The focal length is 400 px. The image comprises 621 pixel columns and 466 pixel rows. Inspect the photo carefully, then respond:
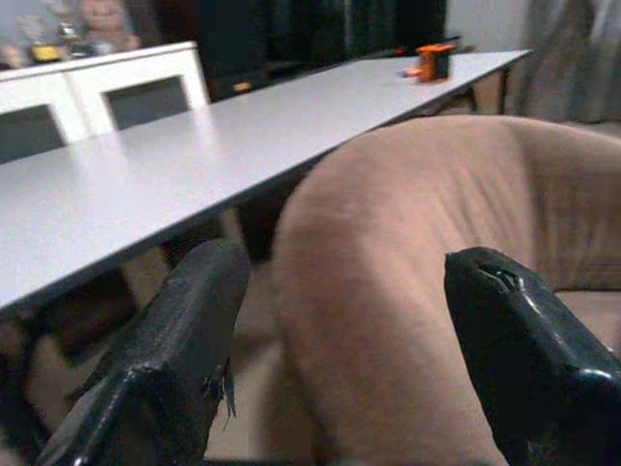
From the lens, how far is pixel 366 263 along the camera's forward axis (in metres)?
0.404

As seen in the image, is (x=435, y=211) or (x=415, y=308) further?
(x=435, y=211)

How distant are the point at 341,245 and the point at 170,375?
36.7 cm

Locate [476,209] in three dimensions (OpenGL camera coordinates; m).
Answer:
(0.265, 0.042, -0.651)

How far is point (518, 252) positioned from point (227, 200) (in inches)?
20.49

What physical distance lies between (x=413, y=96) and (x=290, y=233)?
62.0 cm

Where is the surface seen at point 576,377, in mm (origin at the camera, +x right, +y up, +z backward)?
(39, -21, -59)

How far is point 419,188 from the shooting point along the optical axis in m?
0.573

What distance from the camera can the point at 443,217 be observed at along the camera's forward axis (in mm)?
588

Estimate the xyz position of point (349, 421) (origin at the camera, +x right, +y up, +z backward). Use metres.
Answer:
(0.027, -0.142, -0.302)

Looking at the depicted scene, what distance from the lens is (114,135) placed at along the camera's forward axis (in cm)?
101.7

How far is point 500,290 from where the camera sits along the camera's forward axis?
7.6cm

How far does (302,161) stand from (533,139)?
0.450m

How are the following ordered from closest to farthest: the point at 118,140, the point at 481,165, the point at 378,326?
1. the point at 378,326
2. the point at 481,165
3. the point at 118,140

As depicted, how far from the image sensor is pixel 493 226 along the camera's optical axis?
0.667 metres

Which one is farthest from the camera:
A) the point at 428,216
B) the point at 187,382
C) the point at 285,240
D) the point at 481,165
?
the point at 481,165

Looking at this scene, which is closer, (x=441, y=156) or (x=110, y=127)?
(x=441, y=156)

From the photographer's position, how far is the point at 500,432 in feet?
0.248

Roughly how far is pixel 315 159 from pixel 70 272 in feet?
1.215

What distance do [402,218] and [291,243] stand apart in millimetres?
156

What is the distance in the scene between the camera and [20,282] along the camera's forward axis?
0.390 meters

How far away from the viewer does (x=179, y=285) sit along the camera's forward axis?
7.6cm

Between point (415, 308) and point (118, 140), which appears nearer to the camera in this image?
point (415, 308)
